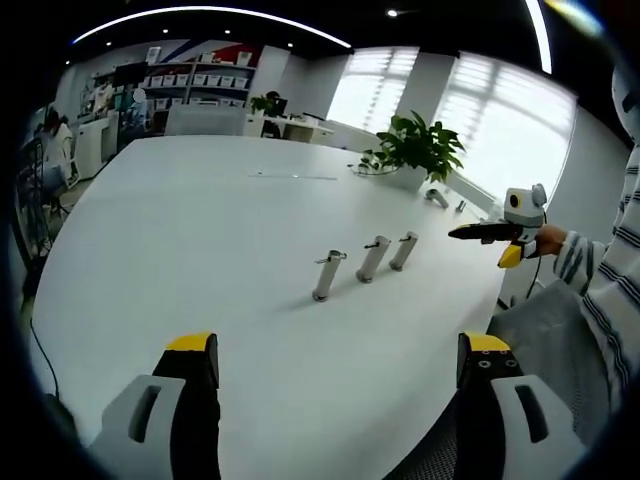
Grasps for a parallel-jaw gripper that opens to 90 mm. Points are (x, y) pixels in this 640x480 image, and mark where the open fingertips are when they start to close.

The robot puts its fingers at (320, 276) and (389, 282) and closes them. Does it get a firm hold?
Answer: No

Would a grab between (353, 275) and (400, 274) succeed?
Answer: No

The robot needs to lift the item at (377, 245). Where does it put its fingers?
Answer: [[357, 251], [388, 268]]

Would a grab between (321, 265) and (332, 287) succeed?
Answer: Yes

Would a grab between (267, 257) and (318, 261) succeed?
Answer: No

